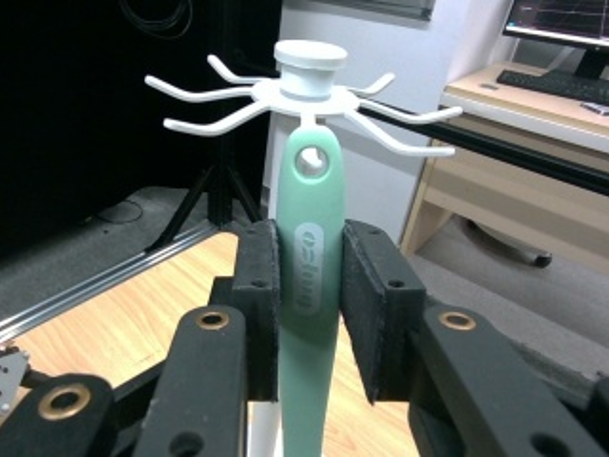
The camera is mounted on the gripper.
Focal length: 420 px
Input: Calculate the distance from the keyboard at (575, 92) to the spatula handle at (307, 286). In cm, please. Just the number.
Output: 151
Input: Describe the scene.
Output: A dark robotic gripper holds a pale green handle with a hole at its top, in front of a white rack with several curved hooks. Below is a light wood-look surface, with a dark backdrop on the left. A desk with a keyboard and monitor stands in the background on the right.
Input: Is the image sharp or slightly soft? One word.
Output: Soft
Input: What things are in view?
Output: Gripper, green handle, white hook rack, desk, keyboard, monitor, tripod legs
